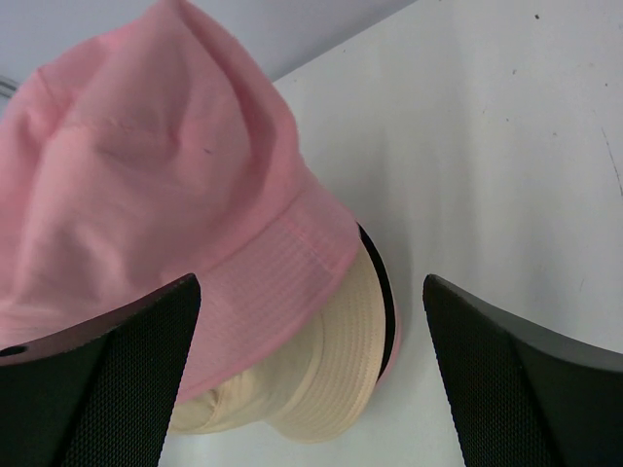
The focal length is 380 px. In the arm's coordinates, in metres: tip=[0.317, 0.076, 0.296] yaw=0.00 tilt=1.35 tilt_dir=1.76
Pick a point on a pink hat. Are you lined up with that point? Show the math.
Pink hat: at (152, 167)
Going straight down, the gripper lands at: (519, 342)
Gap right in the picture ≈ -0.098 m
Gap up in the picture ≈ 0.080 m
Picture right, in the arm's axes = (cos(yaw), sin(yaw)) = (cos(0.00), sin(0.00)) = (1.000, 0.000)
Picture up, in the arm's axes = (-sin(yaw), cos(yaw)) = (0.000, 1.000)
Move = gap right × picture right + gap up × picture up = -0.098 × (1.000, 0.000) + 0.080 × (0.000, 1.000) = (-0.098, 0.080) m
New position = tip + move = (0.317, 0.076) + (-0.098, 0.080) = (0.219, 0.156) m
Distance to move = √((-0.098)² + 0.080²) = 0.127 m
Lined up (within 0.02 m)? 0.127 ≥ 0.02, so no
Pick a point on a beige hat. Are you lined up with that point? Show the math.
Beige hat: at (312, 388)
Going straight down, the gripper lands at: (519, 342)
Gap right in the picture ≈ -0.137 m
Gap up in the picture ≈ -0.037 m
Picture right, in the arm's axes = (cos(yaw), sin(yaw)) = (cos(0.00), sin(0.00)) = (1.000, 0.000)
Picture up, in the arm's axes = (-sin(yaw), cos(yaw)) = (0.000, 1.000)
Move = gap right × picture right + gap up × picture up = -0.137 × (1.000, 0.000) + (-0.037) × (0.000, 1.000) = (-0.137, -0.037) m
New position = tip + move = (0.317, 0.076) + (-0.137, -0.037) = (0.180, 0.039) m
Distance to move = √((-0.137)² + (-0.037)²) = 0.142 m
Lined up (within 0.02 m)? 0.142 ≥ 0.02, so no
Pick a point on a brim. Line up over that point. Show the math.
Brim: at (332, 396)
Going straight down, the gripper lands at: (519, 342)
Gap right in the picture ≈ -0.131 m
Gap up in the picture ≈ -0.044 m
Picture right, in the arm's axes = (cos(yaw), sin(yaw)) = (cos(0.00), sin(0.00)) = (1.000, 0.000)
Picture up, in the arm's axes = (-sin(yaw), cos(yaw)) = (0.000, 1.000)
Move = gap right × picture right + gap up × picture up = -0.131 × (1.000, 0.000) + (-0.044) × (0.000, 1.000) = (-0.131, -0.044) m
New position = tip + move = (0.317, 0.076) + (-0.131, -0.044) = (0.186, 0.032) m
Distance to move = √((-0.131)² + (-0.044)²) = 0.138 m
Lined up before moving (within 0.02 m)? 0.138 ≥ 0.02, so no
